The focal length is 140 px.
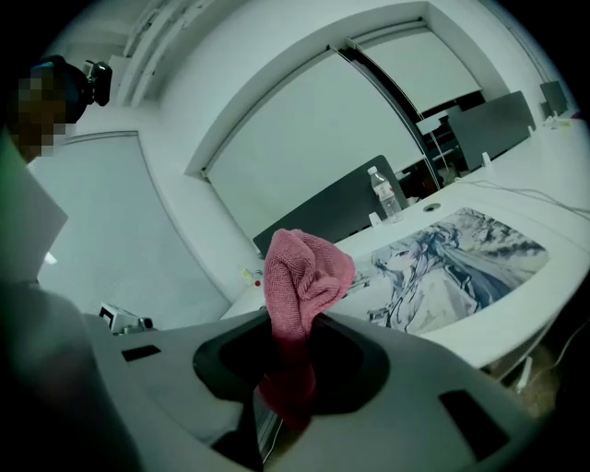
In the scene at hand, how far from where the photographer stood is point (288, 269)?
9.4 cm

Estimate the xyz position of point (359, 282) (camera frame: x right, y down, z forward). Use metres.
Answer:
(0.168, 0.118, 0.337)

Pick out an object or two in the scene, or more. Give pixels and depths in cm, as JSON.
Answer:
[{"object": "bunched pink cloth", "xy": [304, 272], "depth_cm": 9.5}]

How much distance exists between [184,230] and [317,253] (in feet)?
3.13

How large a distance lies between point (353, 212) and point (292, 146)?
1.758ft

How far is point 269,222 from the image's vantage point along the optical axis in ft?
3.21

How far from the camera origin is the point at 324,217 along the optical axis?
635 mm

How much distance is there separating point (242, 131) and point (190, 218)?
2.271 ft

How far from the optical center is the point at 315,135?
683 mm

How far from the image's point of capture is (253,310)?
0.55 meters

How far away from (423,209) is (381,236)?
202mm

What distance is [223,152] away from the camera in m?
0.89

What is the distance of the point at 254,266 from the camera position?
1078 mm

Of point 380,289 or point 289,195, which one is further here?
point 289,195

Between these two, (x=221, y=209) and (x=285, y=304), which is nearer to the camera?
(x=285, y=304)

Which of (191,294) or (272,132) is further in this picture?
(272,132)

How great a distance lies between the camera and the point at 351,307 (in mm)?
280

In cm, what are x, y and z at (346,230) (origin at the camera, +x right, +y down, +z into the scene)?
(23.8, -3.5, 62.5)
